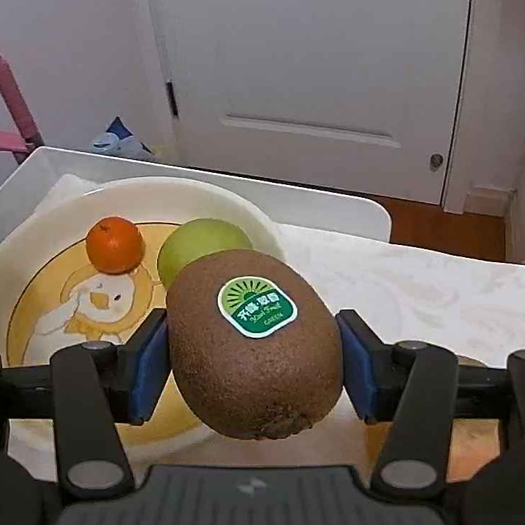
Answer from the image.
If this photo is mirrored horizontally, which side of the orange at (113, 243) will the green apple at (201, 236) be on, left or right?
left

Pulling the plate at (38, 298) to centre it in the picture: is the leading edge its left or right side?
right

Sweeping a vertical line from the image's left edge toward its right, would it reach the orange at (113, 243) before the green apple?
yes

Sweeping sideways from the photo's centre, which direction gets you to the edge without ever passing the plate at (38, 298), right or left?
right

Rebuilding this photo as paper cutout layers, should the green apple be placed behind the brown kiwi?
yes

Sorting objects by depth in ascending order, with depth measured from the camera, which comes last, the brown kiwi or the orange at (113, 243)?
the orange

